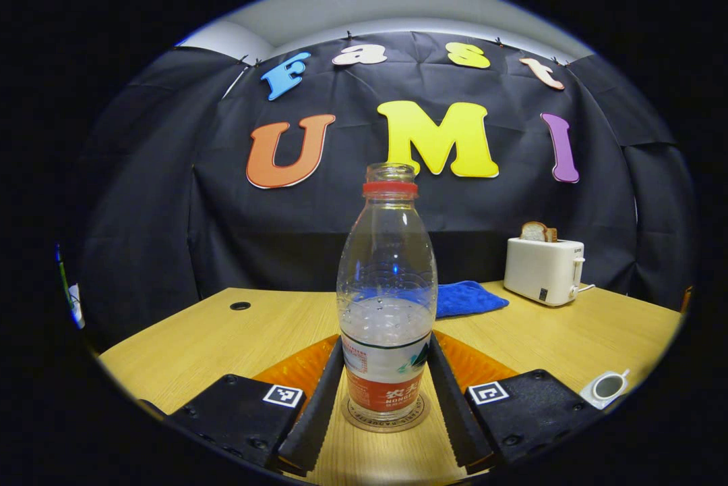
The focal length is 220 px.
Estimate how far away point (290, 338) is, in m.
0.300
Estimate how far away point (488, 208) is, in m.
0.533
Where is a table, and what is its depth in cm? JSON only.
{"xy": [227, 337], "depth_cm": 26.2}
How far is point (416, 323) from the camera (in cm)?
10.3
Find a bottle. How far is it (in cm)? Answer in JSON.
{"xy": [387, 297], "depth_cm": 9.9}
